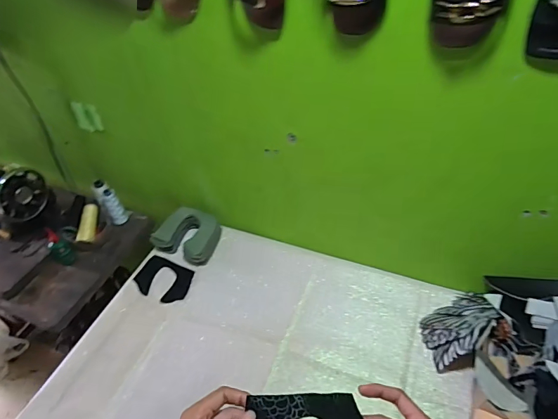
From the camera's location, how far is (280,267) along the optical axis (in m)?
1.009

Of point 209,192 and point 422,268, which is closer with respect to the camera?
point 422,268

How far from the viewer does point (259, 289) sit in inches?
38.70

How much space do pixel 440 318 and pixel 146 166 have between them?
0.846m

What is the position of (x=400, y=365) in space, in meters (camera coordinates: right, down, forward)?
(0.248, 0.320, 0.803)

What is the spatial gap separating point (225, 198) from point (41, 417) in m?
0.628

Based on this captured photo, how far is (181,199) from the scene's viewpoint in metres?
1.135

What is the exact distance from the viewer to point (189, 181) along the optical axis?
1.097 m

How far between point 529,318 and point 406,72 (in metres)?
0.494

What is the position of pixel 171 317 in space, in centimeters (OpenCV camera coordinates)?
(-25.3, 25.5, 92.6)

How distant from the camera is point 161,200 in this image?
115.5 cm

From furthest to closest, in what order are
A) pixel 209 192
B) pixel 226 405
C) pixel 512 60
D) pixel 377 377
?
pixel 209 192, pixel 377 377, pixel 512 60, pixel 226 405

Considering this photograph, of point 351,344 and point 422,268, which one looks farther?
point 422,268

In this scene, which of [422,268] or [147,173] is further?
[147,173]

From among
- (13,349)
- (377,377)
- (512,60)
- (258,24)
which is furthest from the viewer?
(13,349)

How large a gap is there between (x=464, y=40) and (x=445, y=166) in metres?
0.243

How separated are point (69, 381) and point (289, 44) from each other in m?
0.800

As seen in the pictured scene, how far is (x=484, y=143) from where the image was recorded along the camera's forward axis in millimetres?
660

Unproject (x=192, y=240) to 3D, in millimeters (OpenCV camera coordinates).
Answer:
(-221, 80, 1006)

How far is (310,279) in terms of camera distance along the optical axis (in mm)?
950

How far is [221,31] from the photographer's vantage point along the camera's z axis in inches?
27.67

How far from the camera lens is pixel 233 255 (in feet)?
3.409

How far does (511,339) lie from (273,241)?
58.8cm
